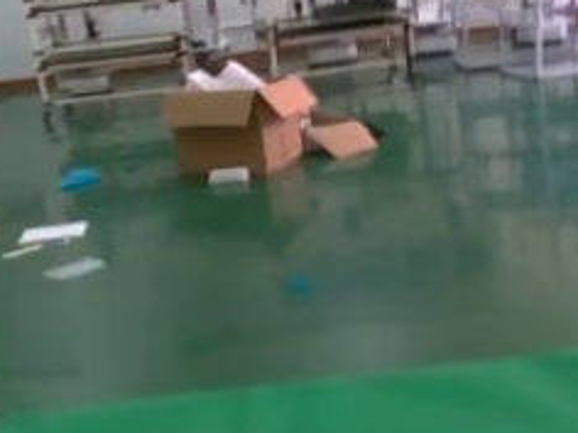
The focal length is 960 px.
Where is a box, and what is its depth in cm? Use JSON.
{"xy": [224, 130], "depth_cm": 443.7}
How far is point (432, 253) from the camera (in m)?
3.529
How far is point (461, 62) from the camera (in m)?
7.195
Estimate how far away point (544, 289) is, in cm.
312.6
